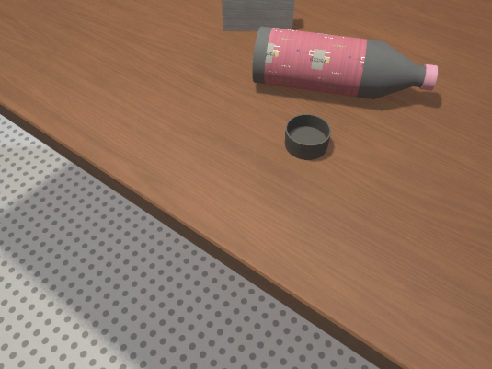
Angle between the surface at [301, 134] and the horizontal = 0°
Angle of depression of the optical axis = 51°
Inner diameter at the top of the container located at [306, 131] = 4.7 cm
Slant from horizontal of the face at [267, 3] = 90°
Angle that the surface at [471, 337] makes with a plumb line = 90°
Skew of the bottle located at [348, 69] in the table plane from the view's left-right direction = 13°
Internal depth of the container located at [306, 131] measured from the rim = 1.8 cm
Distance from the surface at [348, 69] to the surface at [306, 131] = 8.6 cm
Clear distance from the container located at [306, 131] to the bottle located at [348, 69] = 5.0 cm
